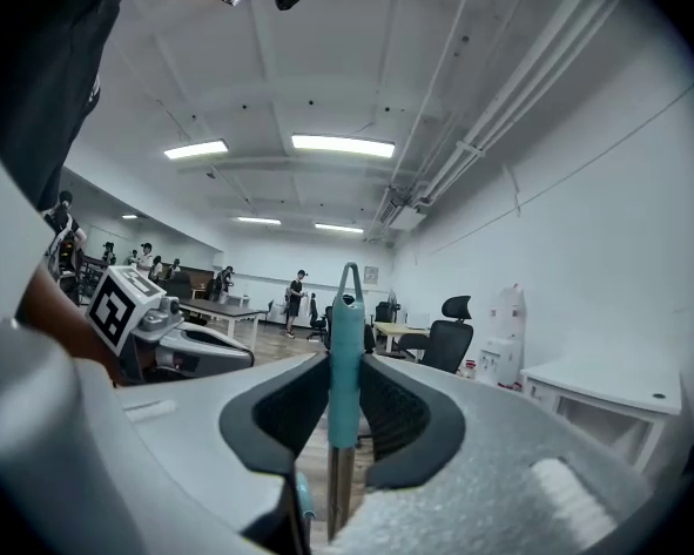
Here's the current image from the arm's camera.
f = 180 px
1. Of the two, pixel [416, 180] and pixel [260, 286], which one is farther back?
pixel [260, 286]
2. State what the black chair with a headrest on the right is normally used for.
It is normally used for sitting on, such as when working at a desk.
3. What depth does the camera see the spot at pixel [343, 339] at (feet)? Digits only.
0.3
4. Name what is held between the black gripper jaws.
A teal handle with a loop on top
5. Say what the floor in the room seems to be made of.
Wood or wood-look planks
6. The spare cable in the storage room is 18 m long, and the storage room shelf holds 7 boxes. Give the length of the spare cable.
18 m
